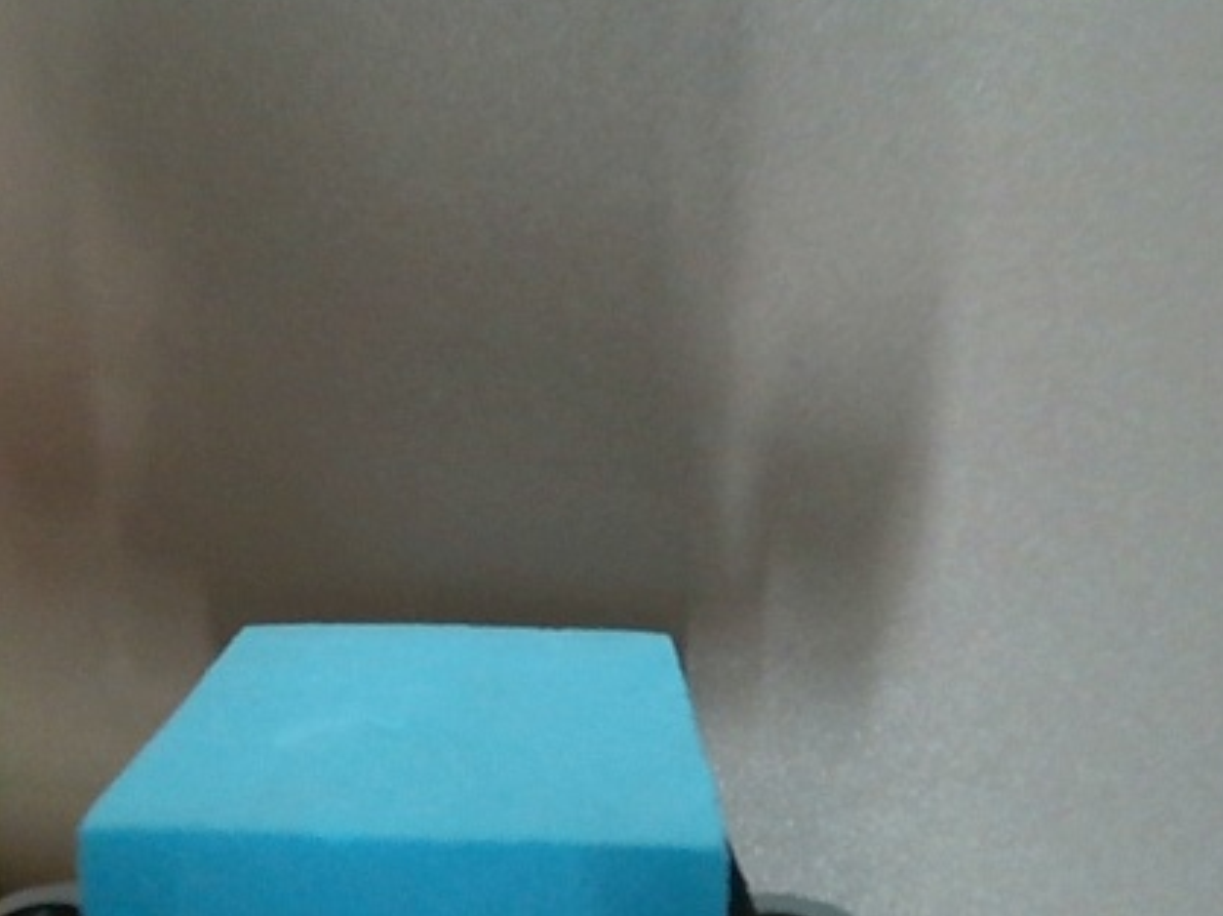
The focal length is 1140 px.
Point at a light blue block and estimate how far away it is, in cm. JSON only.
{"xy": [408, 876], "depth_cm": 10.7}
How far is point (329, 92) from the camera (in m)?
0.158
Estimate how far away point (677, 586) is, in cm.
16.5
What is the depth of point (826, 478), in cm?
15.9
